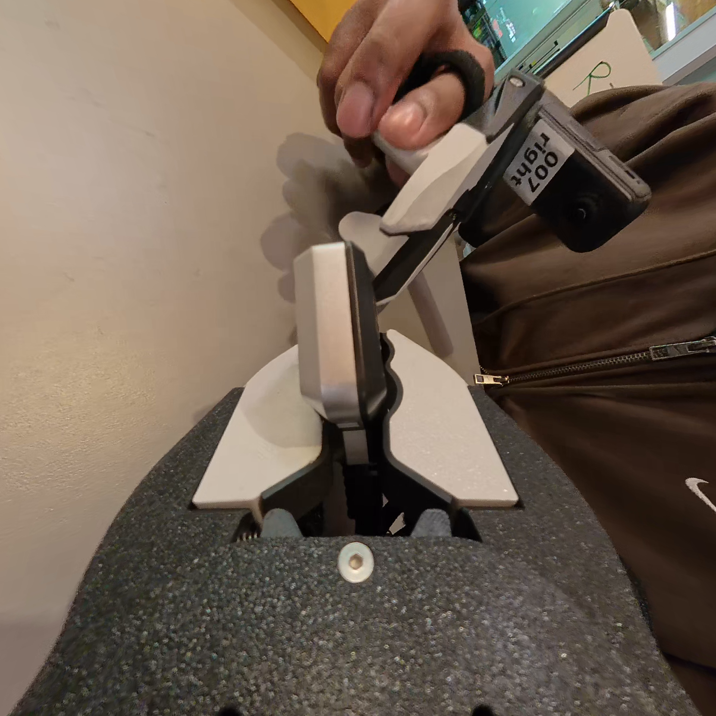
The distance from the camera to the spot at pixel 151,346 is 0.117 meters.
The spot at pixel 546,240 has a depth from the camera of 0.311 meters.
Relative to the camera, the spot at pixel 694,278 sits at a depth of 0.222 meters.
The depth at the spot at pixel 192,295 is 0.134 meters.
From the camera's viewpoint, the closer of the spot at pixel 684,270 and the spot at pixel 517,217 is the spot at pixel 684,270.
The range from the camera to the spot at pixel 262,318 is 0.155 meters.
